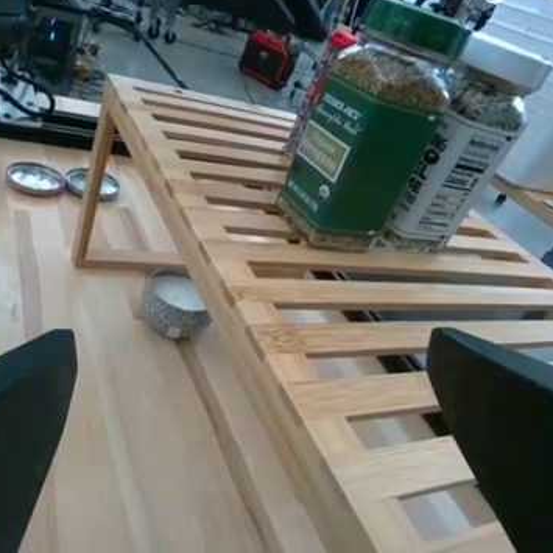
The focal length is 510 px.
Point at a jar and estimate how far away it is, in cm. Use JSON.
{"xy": [385, 95], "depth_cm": 20.7}
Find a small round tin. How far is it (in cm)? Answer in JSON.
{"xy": [36, 179], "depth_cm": 54.6}
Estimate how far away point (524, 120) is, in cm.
24.5
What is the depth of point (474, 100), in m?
0.232
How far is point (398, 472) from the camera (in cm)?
14.5
